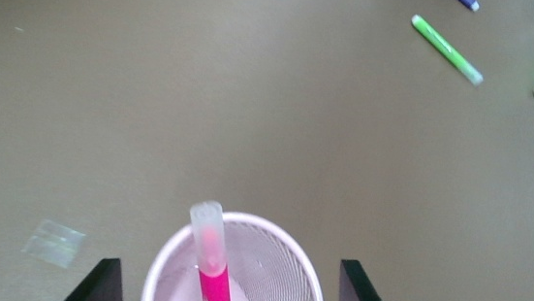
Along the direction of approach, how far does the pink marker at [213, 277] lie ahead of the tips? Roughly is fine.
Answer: About 3 cm.
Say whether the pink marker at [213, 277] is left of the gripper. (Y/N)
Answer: Y.
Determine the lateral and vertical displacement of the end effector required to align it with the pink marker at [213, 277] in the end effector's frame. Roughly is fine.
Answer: 1 cm left, 2 cm down.
